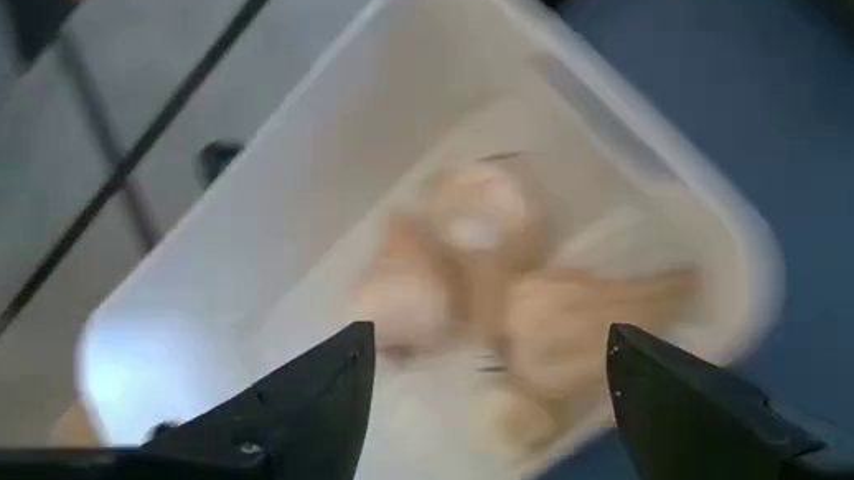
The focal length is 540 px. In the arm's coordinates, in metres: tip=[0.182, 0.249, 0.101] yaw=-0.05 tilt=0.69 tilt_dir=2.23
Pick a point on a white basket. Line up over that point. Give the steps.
White basket: pixel (408, 167)
Going straight down, the gripper lands at: (581, 345)
Error right in the picture ≈ -0.080 m
Error up in the picture ≈ 0.077 m
Picture right, in the arm's axes = (cos(yaw), sin(yaw)) = (cos(-0.05), sin(-0.05)) = (0.999, -0.050)
Picture up, in the arm's axes = (-sin(yaw), cos(yaw)) = (0.050, 0.999)
Move = error right × picture right + error up × picture up = -0.080 × (0.999, -0.050) + 0.077 × (0.050, 0.999) = (-0.076, 0.081) m
Goal = tip + move = (0.182, 0.249) + (-0.076, 0.081) = (0.106, 0.330) m
Length of the move = √((-0.076)² + 0.081²) = 0.111 m
Lined up before moving (within 0.02 m)? 0.111 ≥ 0.02, so no
